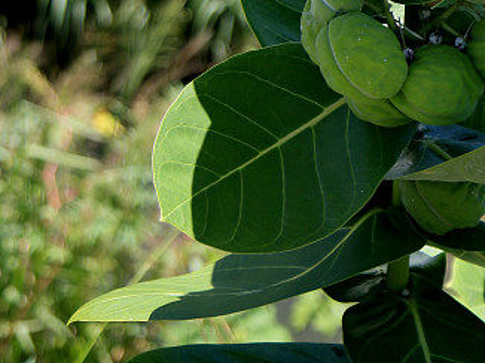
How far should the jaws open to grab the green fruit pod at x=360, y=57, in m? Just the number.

0.046

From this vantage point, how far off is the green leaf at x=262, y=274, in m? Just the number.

0.896

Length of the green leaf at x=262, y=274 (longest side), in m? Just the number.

0.192

